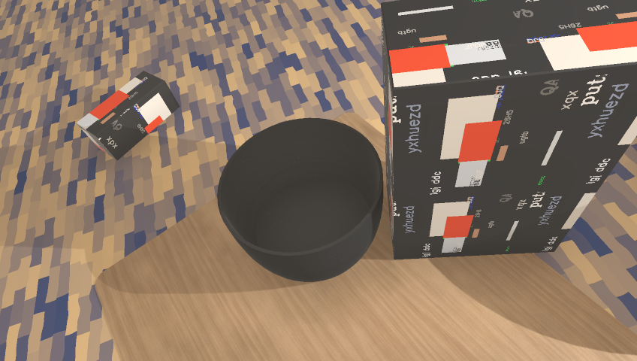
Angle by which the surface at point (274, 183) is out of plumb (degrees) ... 17
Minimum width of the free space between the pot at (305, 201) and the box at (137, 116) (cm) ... 18
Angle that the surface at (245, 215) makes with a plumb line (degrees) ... 12
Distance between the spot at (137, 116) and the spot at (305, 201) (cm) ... 23
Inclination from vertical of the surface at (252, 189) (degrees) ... 9
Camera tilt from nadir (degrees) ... 37
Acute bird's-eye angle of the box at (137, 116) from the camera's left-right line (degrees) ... 53
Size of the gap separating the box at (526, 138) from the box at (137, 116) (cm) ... 28
